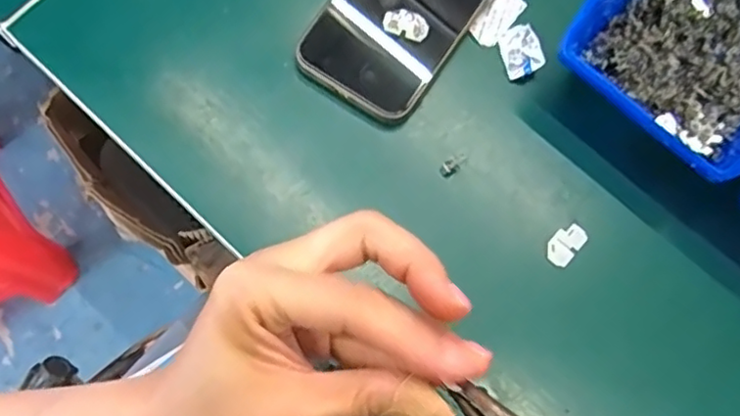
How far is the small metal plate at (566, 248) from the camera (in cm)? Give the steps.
Edges: (579, 225), (550, 263)
Actual size ≈ 2.7 cm
Size in pixels = sqrt((579 - 550)^2 + (263 - 225)^2) = 48 px
Focal length ≈ 630 px
Distance = focal length * actual size / size in pixels = 630 * 2.7 / 48 = 35.4 cm
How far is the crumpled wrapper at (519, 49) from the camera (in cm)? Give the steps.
Edges: (512, 26), (529, 76)
Actual size ≈ 3.1 cm
Size in pixels = sqrt((529 - 512)^2 + (76 - 26)^2) = 53 px
Distance = focal length * actual size / size in pixels = 630 * 3.1 / 53 = 36.8 cm
